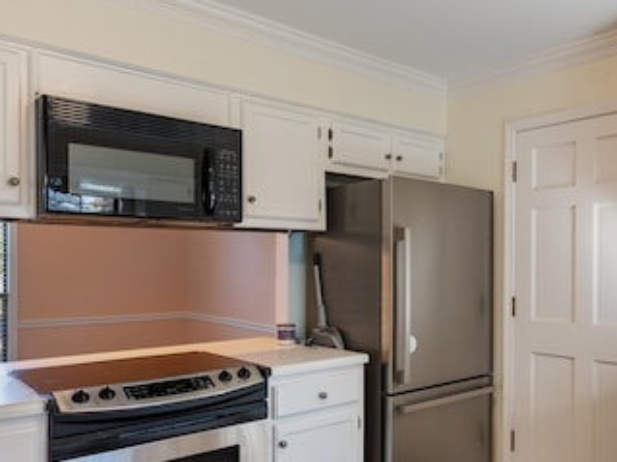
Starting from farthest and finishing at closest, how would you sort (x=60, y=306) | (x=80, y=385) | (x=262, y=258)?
1. (x=60, y=306)
2. (x=262, y=258)
3. (x=80, y=385)

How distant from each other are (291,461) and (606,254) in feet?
5.90

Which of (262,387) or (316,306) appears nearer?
(262,387)

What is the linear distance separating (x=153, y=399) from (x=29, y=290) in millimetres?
3371

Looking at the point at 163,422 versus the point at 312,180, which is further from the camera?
the point at 312,180

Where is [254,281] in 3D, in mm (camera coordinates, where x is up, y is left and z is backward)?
(-323, 318, -3722)

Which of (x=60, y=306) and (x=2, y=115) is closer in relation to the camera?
(x=2, y=115)

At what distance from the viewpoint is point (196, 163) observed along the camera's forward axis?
2.57 meters

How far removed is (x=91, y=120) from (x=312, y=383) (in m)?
1.38

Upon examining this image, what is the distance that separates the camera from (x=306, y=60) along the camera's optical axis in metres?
3.08

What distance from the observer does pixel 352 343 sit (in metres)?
2.93

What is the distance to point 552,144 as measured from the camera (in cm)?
302

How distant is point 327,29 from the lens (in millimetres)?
2943

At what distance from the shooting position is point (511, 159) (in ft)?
10.5

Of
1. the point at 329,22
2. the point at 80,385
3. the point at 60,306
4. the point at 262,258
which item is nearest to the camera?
the point at 80,385

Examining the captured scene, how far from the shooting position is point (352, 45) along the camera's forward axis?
3118 mm

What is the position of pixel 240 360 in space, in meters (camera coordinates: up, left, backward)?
(-0.58, 0.29, -2.61)

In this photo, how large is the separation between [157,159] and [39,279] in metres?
3.12

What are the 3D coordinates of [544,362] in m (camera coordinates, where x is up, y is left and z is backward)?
(-0.71, -1.28, -2.97)

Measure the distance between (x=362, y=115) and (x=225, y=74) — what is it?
810 mm

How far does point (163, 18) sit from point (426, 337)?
1875 mm

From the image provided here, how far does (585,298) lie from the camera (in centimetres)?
280

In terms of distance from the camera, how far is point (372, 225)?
2.85 metres
